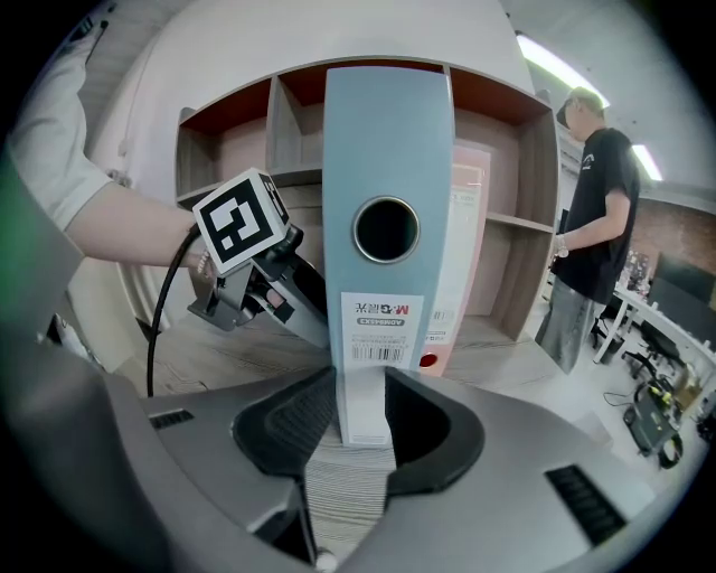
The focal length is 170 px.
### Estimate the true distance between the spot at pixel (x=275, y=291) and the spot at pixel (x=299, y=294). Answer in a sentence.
Taking depth into account, the spot at pixel (x=275, y=291) and the spot at pixel (x=299, y=294) are 2.1 centimeters apart.

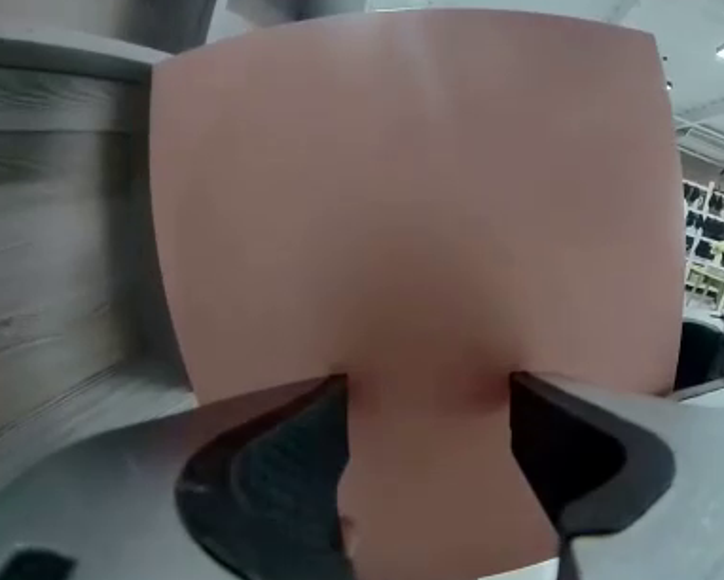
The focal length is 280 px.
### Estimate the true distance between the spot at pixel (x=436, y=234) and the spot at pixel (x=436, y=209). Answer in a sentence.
Taking depth into account, the spot at pixel (x=436, y=234) and the spot at pixel (x=436, y=209) are 0.8 centimeters apart.

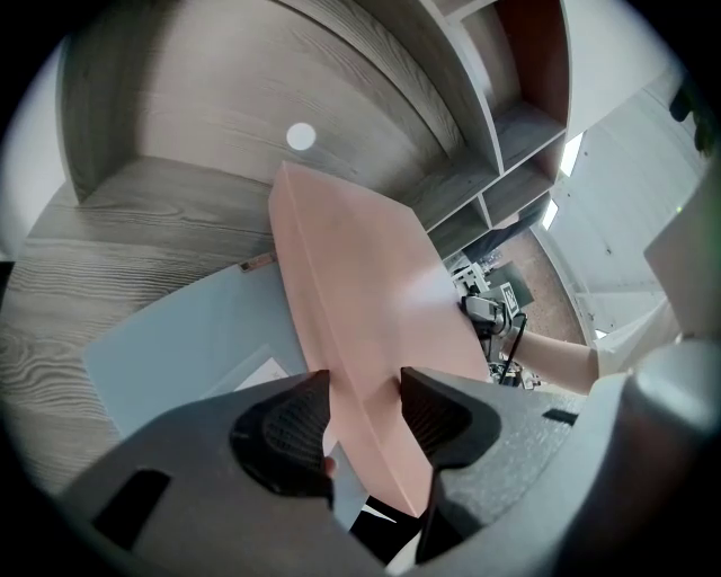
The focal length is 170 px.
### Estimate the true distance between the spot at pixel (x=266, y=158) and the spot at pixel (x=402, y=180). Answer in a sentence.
Taking depth into account, the spot at pixel (x=266, y=158) and the spot at pixel (x=402, y=180) are 31.1 centimeters apart.

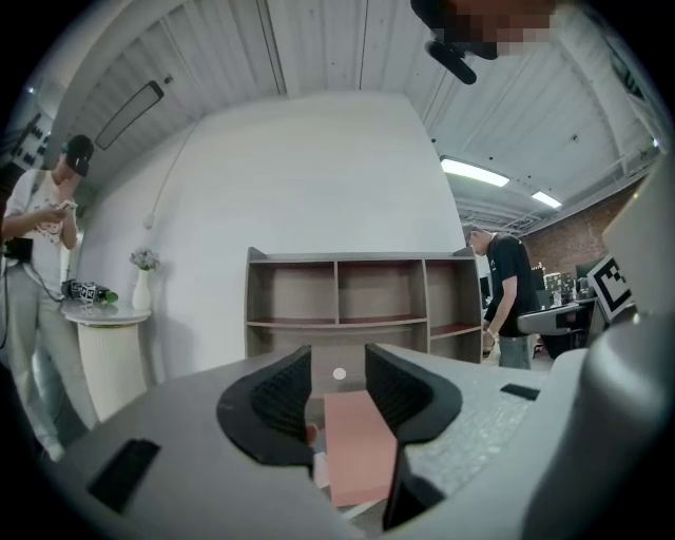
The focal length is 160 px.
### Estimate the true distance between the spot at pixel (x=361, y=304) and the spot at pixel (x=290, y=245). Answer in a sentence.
Taking depth into account, the spot at pixel (x=361, y=304) and the spot at pixel (x=290, y=245) are 39.5 centimeters apart.

